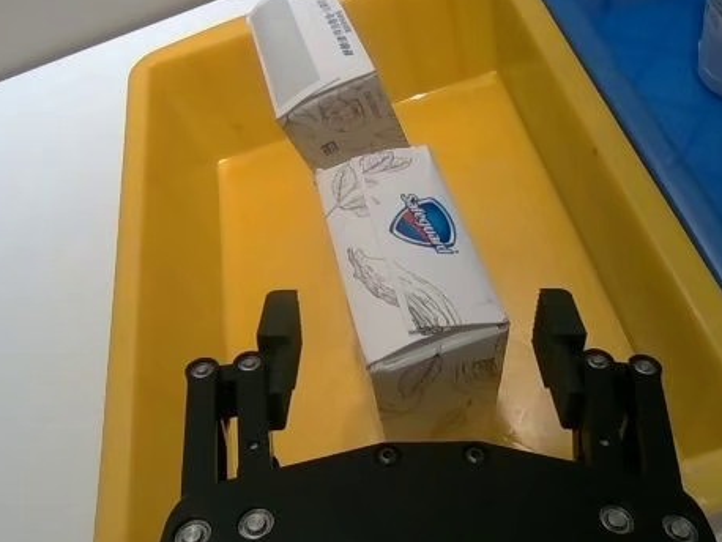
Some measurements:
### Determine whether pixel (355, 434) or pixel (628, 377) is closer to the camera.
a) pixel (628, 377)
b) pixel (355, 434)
a

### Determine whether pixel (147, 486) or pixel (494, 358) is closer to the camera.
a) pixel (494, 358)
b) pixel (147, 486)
a

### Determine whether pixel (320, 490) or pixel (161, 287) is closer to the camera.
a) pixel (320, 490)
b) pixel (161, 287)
a

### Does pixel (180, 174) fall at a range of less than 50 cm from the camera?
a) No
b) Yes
b

